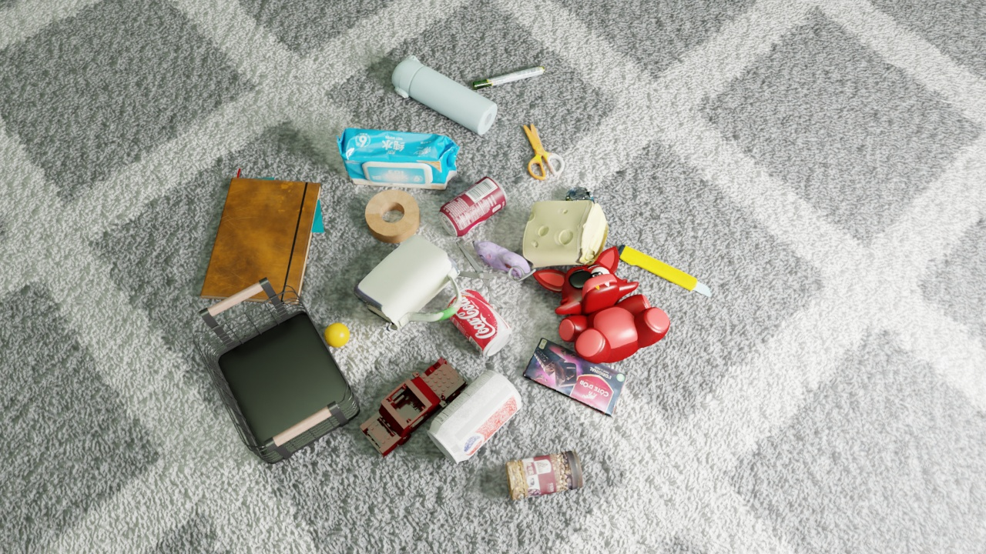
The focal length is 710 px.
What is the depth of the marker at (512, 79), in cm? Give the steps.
Edges: (472, 87), (544, 69)
Real size across the line of sight: about 14.7 cm
Size in pixels = sqrt((544 - 472)^2 + (87 - 69)^2) = 74 px
Depth = focal length * real size / size in pixels = 710 * 14.7 / 74 = 141.0 cm
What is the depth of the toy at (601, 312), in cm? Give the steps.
Edges: (581, 265), (622, 359)
Real size across the line of sight: about 16.5 cm
Size in pixels = sqrt((622 - 581)^2 + (359 - 265)^2) = 103 px
Depth = focal length * real size / size in pixels = 710 * 16.5 / 103 = 113.7 cm
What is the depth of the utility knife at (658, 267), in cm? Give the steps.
Edges: (618, 250), (710, 291)
Real size across the line of sight: about 17.3 cm
Size in pixels = sqrt((710 - 618)^2 + (291 - 250)^2) = 101 px
Depth = focal length * real size / size in pixels = 710 * 17.3 / 101 = 121.6 cm
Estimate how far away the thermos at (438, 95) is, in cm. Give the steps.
Edges: (394, 68), (492, 124)
Real size across the line of sight: about 21.3 cm
Size in pixels = sqrt((492 - 394)^2 + (124 - 68)^2) = 113 px
Depth = focal length * real size / size in pixels = 710 * 21.3 / 113 = 133.8 cm
